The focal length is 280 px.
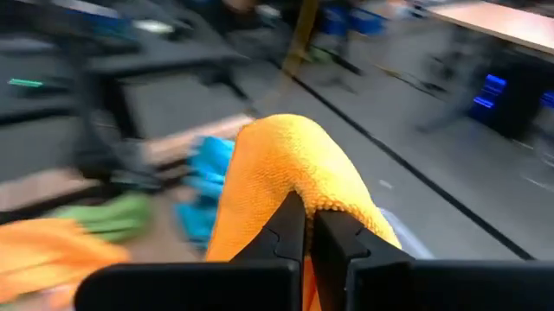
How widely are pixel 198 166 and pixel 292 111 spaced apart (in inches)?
82.99

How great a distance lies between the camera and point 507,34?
1.482 m

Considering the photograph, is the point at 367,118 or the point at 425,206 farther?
the point at 367,118

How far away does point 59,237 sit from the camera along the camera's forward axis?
1.567ft

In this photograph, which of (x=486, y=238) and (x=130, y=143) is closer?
(x=130, y=143)

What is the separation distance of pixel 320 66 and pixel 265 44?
70.8cm

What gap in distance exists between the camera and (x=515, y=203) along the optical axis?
1.837 metres

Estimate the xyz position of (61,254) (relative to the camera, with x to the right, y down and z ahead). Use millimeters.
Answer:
(-380, 168, 476)

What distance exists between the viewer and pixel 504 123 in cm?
234.9

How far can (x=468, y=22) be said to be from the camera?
1.679 metres

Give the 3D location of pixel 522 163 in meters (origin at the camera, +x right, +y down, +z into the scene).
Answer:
(1.838, 0.057, 2.140)

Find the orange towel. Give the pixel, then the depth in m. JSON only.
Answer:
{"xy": [299, 185], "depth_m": 0.101}

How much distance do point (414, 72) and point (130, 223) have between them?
348.1cm

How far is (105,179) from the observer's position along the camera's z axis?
554 millimetres

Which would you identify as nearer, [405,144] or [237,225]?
[237,225]

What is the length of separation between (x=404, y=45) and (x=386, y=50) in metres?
0.365

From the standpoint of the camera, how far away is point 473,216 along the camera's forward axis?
1.741 m

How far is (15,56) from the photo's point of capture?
0.955 m
